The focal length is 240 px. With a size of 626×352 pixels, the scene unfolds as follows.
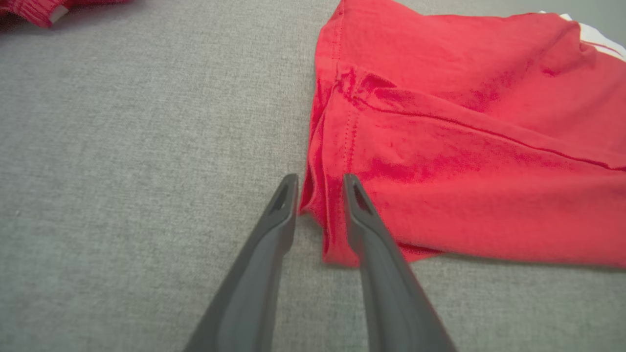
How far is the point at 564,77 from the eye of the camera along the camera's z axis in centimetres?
18.3

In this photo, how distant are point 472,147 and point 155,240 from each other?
6.63 inches

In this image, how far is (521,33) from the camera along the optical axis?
0.192 meters

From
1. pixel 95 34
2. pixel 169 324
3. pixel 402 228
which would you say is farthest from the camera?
pixel 95 34

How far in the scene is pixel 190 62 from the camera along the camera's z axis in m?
0.150

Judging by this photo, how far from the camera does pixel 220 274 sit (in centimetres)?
9.8

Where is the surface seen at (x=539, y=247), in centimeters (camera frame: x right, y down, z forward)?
(12.0, 4.2, 12.0)

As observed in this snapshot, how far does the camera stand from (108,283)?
0.303 feet

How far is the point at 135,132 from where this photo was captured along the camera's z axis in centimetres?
12.1

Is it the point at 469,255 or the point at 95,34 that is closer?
the point at 469,255

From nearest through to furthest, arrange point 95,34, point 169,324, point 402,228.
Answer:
point 169,324 < point 402,228 < point 95,34

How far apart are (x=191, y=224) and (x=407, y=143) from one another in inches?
4.58

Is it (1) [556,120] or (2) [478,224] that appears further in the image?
(1) [556,120]

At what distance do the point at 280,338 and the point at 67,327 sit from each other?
3.28 inches

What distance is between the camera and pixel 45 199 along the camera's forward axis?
0.330ft

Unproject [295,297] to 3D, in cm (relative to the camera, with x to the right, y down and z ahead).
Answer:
(-0.7, 5.3, 9.9)

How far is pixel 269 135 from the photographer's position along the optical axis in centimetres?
12.9

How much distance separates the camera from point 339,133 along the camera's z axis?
0.415 ft

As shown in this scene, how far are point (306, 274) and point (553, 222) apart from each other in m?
0.138

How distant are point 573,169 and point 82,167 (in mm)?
271

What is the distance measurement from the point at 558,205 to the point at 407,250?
0.317 feet

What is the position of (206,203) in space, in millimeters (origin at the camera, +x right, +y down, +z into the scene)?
(-48, 16, 109)

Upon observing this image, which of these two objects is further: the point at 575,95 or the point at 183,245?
the point at 575,95
